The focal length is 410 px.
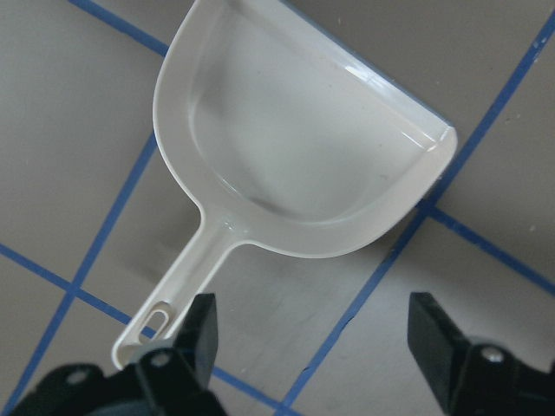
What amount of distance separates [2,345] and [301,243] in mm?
317

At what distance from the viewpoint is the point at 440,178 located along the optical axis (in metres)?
0.36

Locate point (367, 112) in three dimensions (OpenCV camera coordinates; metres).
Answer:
(0.070, -0.080, 0.343)

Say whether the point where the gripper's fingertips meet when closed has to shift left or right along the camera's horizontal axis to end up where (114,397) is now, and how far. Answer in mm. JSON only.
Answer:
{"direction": "left", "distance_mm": 52}

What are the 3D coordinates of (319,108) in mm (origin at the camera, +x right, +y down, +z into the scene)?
(30, -83, 343)

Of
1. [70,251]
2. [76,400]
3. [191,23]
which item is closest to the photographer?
[76,400]

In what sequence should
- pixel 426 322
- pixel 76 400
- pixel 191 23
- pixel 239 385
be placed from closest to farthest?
pixel 76 400
pixel 426 322
pixel 191 23
pixel 239 385

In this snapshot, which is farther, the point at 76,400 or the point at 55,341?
the point at 55,341

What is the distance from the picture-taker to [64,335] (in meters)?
0.39

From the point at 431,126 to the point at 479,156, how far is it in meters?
0.05

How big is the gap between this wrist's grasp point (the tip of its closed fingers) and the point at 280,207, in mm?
206

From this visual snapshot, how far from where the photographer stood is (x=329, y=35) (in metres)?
0.33

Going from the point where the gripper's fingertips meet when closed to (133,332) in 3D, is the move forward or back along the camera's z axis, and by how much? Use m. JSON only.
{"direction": "forward", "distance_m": 0.136}

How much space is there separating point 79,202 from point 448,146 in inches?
12.98

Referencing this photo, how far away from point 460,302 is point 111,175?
0.34 meters

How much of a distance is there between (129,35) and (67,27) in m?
0.05

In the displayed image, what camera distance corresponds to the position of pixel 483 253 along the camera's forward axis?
0.37m

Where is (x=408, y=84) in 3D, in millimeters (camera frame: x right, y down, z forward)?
(104, -103, 340)

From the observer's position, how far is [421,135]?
0.35 m

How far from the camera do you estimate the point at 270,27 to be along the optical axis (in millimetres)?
330

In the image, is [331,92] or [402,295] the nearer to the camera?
[331,92]

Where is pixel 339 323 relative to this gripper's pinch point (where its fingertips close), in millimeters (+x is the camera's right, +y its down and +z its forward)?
(41, 72, 226)

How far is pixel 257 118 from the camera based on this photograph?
0.35m

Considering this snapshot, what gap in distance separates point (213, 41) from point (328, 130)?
4.70 inches

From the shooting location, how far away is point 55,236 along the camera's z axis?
37.3cm

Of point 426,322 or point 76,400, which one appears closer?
point 76,400

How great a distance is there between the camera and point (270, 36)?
1.089 feet
